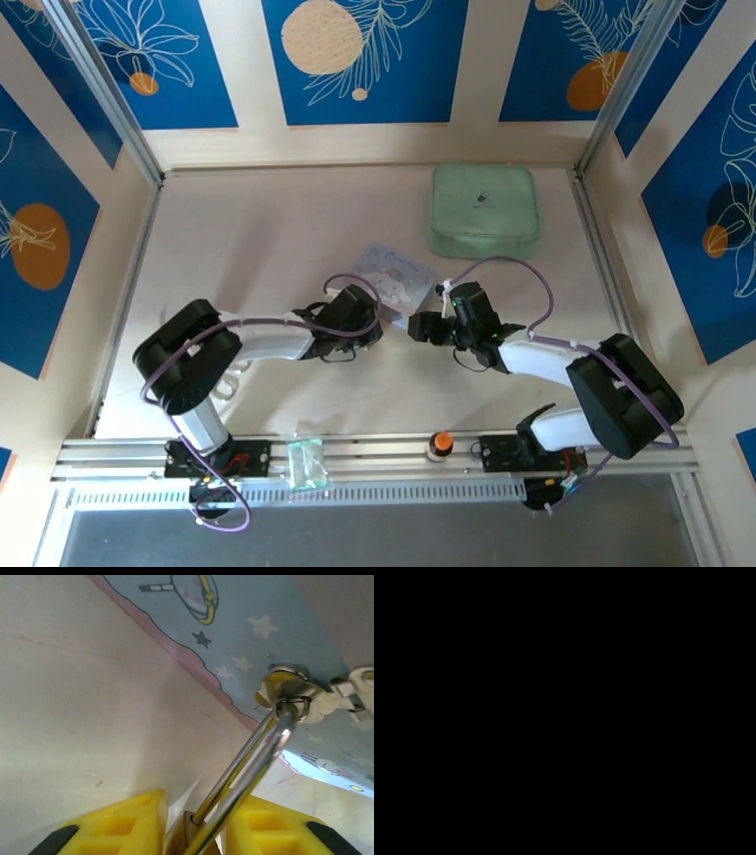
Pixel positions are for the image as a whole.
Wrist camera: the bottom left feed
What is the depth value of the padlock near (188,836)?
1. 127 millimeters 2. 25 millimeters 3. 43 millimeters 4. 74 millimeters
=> 4
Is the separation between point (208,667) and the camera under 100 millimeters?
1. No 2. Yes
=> 2
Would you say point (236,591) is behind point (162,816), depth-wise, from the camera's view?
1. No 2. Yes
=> 1
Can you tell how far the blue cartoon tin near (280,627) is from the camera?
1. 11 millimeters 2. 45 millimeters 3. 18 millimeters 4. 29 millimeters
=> 2
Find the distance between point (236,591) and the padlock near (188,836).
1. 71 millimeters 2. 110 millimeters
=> 1
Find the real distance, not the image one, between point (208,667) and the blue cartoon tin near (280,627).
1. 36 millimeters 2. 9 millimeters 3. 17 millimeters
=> 1
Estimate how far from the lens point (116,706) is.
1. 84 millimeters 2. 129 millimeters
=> 1
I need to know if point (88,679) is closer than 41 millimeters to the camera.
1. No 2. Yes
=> 1
